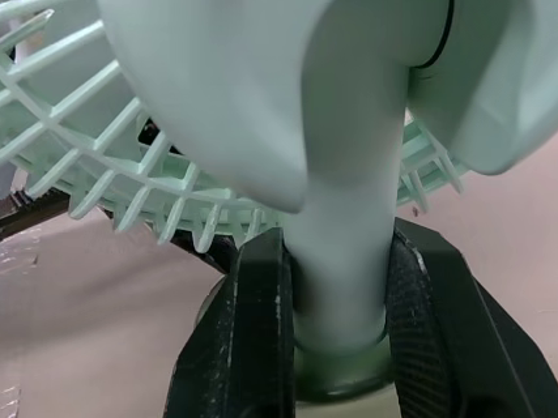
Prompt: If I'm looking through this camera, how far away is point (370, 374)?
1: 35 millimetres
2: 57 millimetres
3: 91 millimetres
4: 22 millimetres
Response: 3

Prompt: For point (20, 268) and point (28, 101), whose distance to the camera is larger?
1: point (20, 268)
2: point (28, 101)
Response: 1

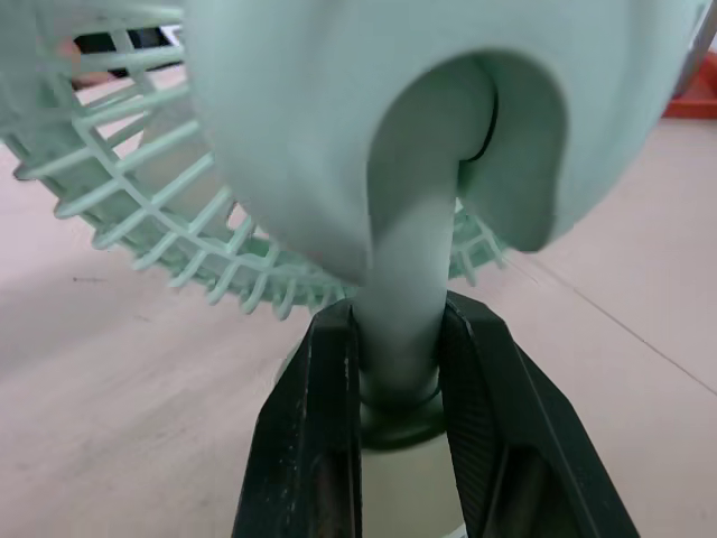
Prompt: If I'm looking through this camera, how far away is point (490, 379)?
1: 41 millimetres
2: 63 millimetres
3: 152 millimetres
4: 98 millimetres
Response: 2

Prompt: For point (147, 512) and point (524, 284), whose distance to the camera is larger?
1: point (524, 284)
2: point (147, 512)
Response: 1

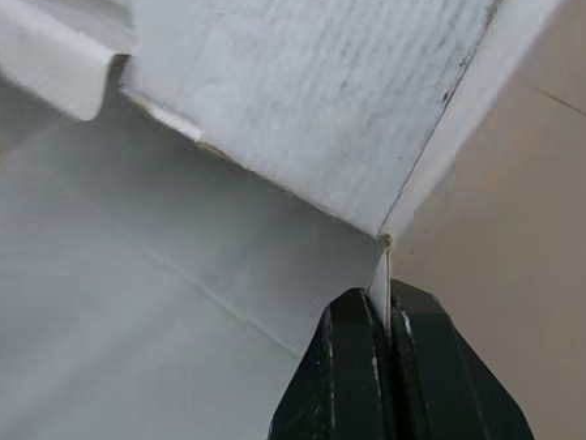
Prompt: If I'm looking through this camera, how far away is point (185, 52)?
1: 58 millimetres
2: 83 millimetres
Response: 2

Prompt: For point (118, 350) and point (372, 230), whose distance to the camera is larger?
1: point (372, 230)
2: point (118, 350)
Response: 2

